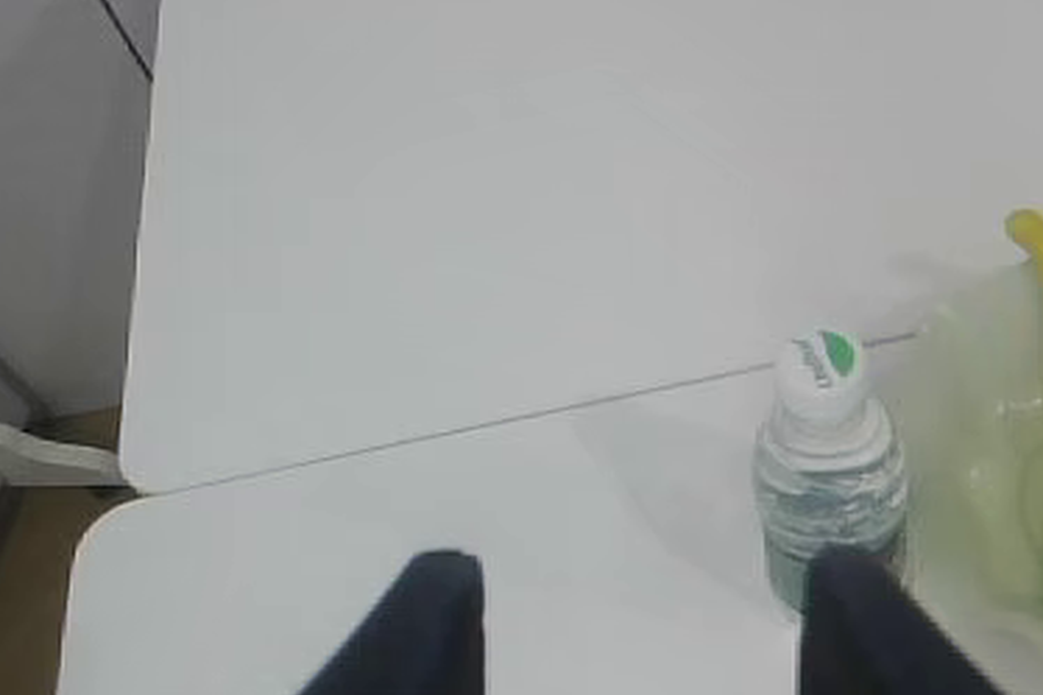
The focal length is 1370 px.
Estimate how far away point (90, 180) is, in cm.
136.5
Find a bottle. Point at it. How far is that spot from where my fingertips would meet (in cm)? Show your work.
Where the fingertips would meet: pixel (642, 650), depth ≈ 12.0 cm
Bottle: pixel (829, 475), depth ≈ 50.6 cm
Forward = object depth - fingertip depth = 50.6 - 12.0 = 38.6 cm
Right of the fingertips ≈ 7.6 cm
Down from the fingertips ≈ 3.7 cm
Total distance = √(forward² + right² + down²) = √(38.6² + 7.6² + 3.7²) = 39.5 cm
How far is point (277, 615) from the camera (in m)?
0.653
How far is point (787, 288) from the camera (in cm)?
72.2
